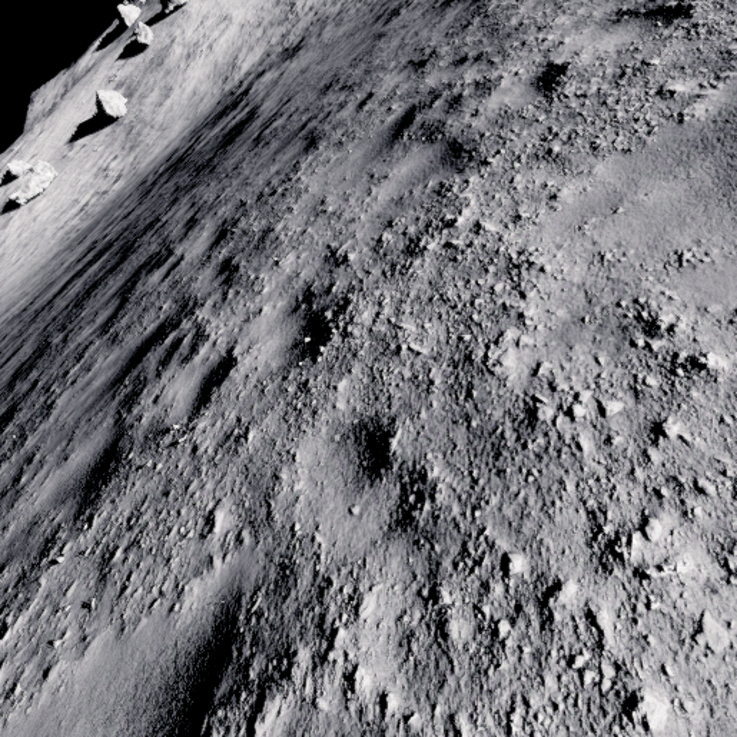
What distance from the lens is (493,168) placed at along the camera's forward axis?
3583mm

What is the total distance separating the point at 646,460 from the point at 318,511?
1.52 meters

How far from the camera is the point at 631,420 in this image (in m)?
1.78

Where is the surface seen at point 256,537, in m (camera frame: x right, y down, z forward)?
(-0.57, 0.88, 2.52)

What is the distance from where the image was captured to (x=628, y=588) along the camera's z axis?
1.47m

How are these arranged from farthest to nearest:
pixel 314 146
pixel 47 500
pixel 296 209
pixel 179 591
pixel 314 146
pixel 296 209
pixel 47 500
pixel 179 591

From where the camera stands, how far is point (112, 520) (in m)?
3.41

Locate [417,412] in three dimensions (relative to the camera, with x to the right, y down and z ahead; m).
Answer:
(0.27, 0.23, 2.42)

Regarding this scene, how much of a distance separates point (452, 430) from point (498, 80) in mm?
4305

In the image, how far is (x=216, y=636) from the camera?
226 cm

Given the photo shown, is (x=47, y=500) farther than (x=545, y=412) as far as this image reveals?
Yes

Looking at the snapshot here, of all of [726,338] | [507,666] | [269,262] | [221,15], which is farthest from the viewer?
[221,15]

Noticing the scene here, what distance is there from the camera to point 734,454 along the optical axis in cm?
152

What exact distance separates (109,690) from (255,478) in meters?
1.16

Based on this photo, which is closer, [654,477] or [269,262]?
[654,477]

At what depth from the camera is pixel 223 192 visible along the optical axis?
907 cm

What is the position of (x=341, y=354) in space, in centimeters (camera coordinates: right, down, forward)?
(-17, -10, 313)

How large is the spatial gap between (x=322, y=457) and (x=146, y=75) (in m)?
50.4

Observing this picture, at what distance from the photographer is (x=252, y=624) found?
2.19 meters

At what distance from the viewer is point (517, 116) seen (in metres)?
3.92

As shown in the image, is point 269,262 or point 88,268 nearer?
point 269,262

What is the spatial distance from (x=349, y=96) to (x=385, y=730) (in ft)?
30.1

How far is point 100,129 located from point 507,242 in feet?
153
